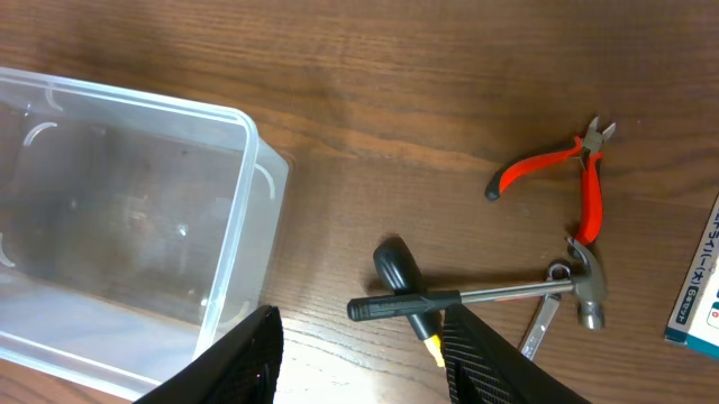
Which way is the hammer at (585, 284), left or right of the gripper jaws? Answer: right
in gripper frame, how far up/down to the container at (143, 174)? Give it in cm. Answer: down 5 centimeters
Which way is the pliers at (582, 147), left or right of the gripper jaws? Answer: right
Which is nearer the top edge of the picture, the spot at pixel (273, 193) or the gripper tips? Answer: the spot at pixel (273, 193)
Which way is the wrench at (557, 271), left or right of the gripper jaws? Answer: right
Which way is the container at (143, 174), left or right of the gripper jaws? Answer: left
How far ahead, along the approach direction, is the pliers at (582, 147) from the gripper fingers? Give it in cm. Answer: 20 centimeters
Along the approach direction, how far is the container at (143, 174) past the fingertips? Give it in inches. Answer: 10 inches
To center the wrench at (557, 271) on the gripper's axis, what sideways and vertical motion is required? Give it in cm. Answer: right 15 centimeters, down 9 centimeters
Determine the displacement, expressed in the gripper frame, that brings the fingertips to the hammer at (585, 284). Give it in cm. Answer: right 16 centimeters, down 9 centimeters, forward 14 centimeters
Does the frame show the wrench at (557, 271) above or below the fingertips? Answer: above
